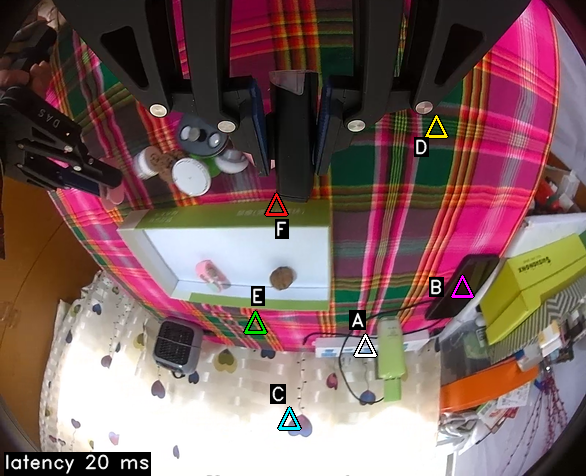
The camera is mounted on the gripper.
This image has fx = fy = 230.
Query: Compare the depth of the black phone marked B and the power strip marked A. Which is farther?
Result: The power strip.
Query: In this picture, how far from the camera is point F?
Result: 0.198 metres.
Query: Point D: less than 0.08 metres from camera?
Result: No.
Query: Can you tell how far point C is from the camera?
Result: 0.406 metres.
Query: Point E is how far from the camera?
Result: 0.408 metres.
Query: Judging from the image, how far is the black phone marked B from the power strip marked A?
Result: 0.234 metres.
